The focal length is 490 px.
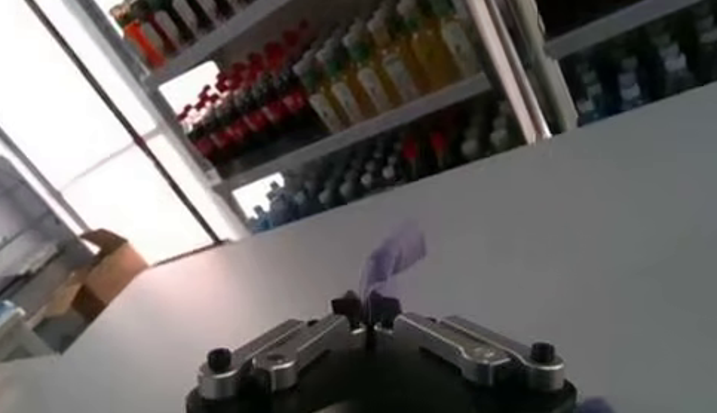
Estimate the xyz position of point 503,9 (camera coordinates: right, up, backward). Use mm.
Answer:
(257, 348, -866)

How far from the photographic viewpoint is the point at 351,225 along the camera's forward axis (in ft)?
2.010

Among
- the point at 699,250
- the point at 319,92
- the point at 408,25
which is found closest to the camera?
the point at 699,250

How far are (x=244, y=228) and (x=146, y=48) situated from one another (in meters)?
1.312

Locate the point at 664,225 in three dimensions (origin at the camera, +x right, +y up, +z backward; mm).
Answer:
(216, -13, -348)

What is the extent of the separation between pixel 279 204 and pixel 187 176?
1164 millimetres

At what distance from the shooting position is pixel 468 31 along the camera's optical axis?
913mm

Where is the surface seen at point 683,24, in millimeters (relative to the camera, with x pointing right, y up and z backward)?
(663, 371, -999)

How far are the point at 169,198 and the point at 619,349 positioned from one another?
8.630 feet

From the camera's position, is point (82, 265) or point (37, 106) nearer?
point (37, 106)

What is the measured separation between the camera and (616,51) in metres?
1.064

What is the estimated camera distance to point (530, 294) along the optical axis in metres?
0.366

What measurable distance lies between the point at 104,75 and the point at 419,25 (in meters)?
1.834

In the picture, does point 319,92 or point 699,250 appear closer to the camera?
point 699,250

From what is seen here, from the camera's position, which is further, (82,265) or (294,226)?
(82,265)

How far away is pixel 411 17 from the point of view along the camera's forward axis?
3.322 feet

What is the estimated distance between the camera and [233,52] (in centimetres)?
152.5

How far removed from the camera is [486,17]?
0.832 meters

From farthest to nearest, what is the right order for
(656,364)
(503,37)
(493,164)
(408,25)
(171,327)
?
1. (408,25)
2. (503,37)
3. (171,327)
4. (493,164)
5. (656,364)

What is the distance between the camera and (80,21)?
2107 mm

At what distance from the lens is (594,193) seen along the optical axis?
0.416 m

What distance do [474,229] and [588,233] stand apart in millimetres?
110

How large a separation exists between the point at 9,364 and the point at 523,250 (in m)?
0.972
